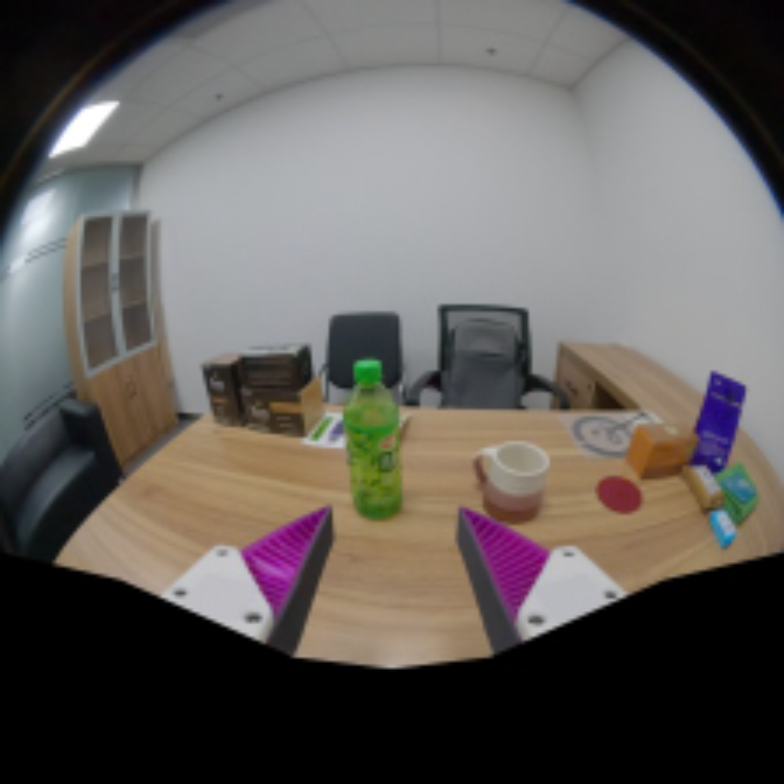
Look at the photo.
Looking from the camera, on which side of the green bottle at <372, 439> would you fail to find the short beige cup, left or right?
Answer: left
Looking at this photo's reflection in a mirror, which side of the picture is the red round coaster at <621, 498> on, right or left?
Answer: left
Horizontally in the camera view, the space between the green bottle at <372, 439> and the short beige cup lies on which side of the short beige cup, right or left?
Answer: left
